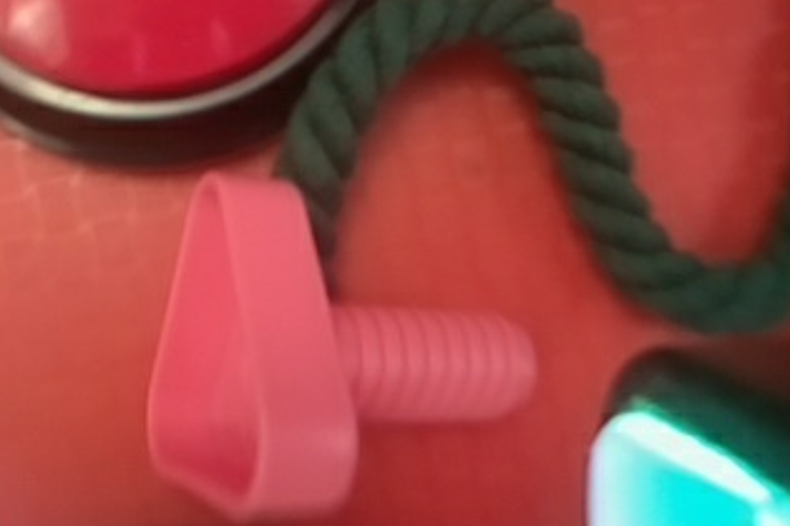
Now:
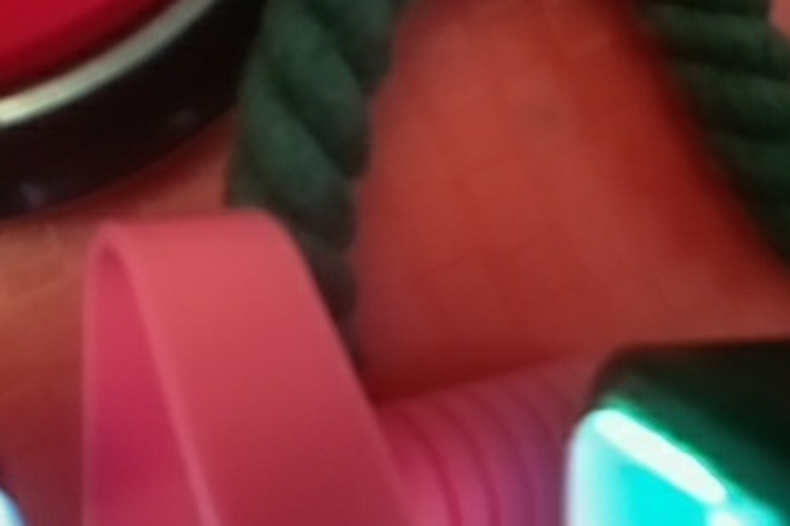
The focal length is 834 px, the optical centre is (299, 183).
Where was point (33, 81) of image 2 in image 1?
[186, 96]
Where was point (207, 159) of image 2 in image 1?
[265, 152]
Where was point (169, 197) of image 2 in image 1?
[239, 175]
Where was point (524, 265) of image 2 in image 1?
[444, 255]
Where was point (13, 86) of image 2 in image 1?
[176, 96]
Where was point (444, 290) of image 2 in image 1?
[391, 260]
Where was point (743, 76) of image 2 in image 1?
[594, 162]
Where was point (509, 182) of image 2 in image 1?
[443, 203]
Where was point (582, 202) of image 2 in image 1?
[487, 224]
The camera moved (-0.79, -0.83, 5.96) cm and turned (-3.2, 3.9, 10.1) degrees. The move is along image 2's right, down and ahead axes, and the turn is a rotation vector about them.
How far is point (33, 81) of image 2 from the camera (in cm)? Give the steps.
Same point in image 1: (186, 96)
Lens distortion: small
Without the rotation = (186, 96) rotated by (3.2, -3.9, -10.1) degrees = (109, 74)
Shift in x = 109 - 33 = 76 px
Pixels from centre = 109 - 299 = -190 px
Depth = (focal length * move right - pixels from centre * move ahead) / shift = (834 * (-0.79) - (-190) * 5.96) / 76 = (-658.86 - (-1132.4)) / 76 = 473.54 / 76 = 6.2 cm
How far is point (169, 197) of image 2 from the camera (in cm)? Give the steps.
Same point in image 1: (239, 175)
Lens distortion: small
Without the rotation = (239, 175) rotated by (3.2, -3.9, -10.1) degrees = (177, 144)
Shift in y = 144 - 197 = -53 px
Pixels from centre = 144 - 183 = -39 px
Depth = (focal length * move down - pixels from centre * move ahead) / shift = (834 * (-0.83) - (-39) * 5.96) / (-53) = (-692.22 - (-232.44)) / (-53) = -459.78 / (-53) = 8.7 cm
